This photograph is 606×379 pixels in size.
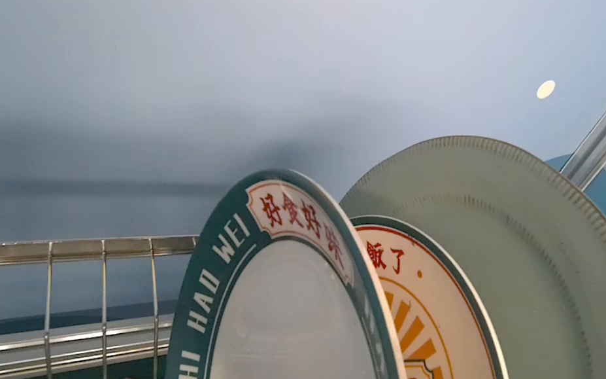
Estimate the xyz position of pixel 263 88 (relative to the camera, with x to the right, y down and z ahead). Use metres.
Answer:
(-0.029, -0.079, 0.392)

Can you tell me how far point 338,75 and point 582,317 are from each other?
0.298 m

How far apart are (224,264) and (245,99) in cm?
20.9

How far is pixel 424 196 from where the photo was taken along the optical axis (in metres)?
0.237

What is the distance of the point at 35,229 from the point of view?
1.415ft

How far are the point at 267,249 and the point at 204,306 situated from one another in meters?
0.060

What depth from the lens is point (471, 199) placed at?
208 mm

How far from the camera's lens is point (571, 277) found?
0.513ft

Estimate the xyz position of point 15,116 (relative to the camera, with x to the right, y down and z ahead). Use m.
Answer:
(-0.194, -0.048, 0.359)

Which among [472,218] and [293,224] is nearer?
[293,224]

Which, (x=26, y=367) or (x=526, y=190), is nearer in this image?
(x=526, y=190)

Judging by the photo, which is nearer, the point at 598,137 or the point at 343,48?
the point at 343,48

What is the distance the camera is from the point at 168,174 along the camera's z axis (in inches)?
16.91

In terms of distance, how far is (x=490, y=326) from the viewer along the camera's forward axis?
15.7 cm

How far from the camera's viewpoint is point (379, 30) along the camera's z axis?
380 millimetres

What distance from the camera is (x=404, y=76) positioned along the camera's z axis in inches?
16.62

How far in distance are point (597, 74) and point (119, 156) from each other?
21.49 inches
